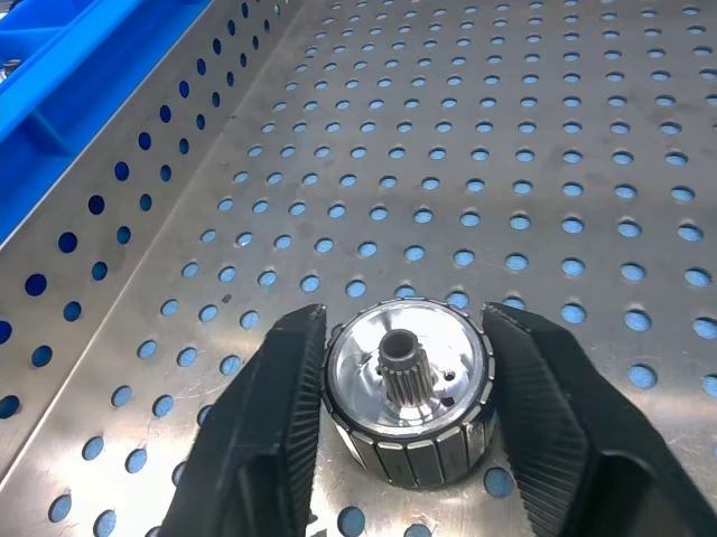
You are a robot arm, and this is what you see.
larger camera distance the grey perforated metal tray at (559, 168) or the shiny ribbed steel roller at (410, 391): the grey perforated metal tray
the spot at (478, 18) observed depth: 23.8 cm
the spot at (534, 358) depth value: 7.3 cm
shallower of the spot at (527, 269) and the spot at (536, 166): the spot at (527, 269)
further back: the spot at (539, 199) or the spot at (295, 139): the spot at (295, 139)
